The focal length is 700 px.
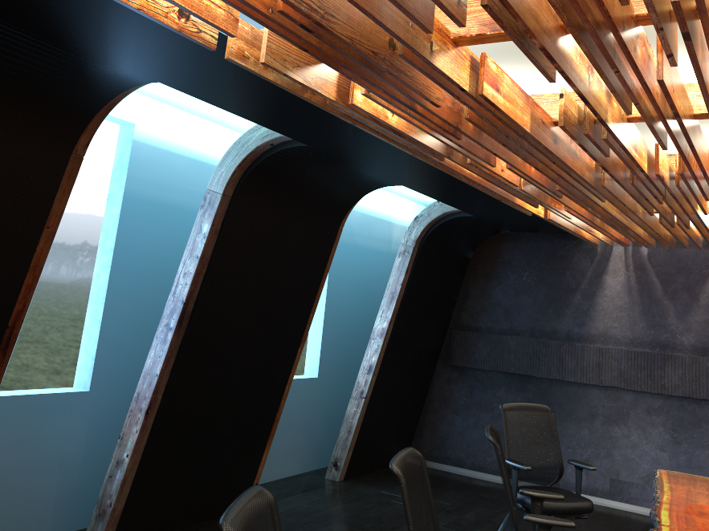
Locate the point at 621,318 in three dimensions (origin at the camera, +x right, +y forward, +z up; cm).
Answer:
(315, 853, -61)

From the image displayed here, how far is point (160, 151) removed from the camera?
6.33m

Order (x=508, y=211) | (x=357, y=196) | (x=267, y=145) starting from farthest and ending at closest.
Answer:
(x=508, y=211)
(x=357, y=196)
(x=267, y=145)

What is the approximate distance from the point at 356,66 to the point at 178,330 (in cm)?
312

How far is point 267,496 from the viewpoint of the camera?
9.34 ft

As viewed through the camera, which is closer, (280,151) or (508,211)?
(280,151)

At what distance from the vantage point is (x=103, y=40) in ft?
10.7

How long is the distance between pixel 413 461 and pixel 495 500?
489cm

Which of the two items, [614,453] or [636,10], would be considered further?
[614,453]

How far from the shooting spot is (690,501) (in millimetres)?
5237

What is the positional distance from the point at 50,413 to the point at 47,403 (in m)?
0.08

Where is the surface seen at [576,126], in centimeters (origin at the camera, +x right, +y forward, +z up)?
(121, 374, 75)

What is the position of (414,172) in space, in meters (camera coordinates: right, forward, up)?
(0.49, 5.73, 0.76)

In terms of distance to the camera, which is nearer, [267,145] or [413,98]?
[413,98]

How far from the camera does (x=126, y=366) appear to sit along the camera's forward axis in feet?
20.5

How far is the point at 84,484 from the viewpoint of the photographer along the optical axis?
5.99 meters

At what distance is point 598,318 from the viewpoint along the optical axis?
28.4ft

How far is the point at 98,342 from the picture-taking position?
5962mm

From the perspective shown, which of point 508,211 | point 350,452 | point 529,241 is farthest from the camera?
point 529,241

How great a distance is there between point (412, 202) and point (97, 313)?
5738 millimetres

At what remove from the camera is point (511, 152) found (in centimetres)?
450

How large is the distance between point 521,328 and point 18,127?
22.3ft

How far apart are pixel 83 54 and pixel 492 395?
279 inches
